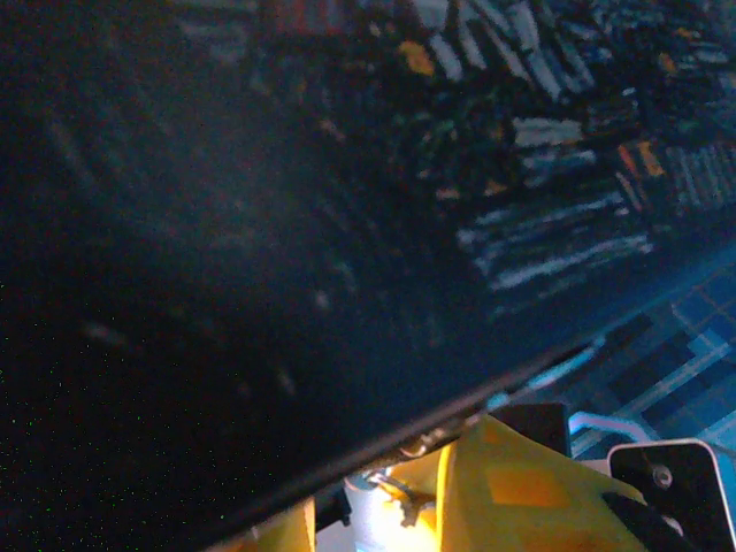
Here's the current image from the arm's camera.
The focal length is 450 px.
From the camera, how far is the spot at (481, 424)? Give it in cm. ~8.2 centimeters
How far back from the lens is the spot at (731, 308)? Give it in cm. ~54.8 centimeters
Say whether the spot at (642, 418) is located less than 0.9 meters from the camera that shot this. Yes
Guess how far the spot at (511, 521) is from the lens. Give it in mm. ~56 millimeters
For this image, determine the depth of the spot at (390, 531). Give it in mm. ~157 millimeters
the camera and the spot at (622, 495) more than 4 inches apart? No
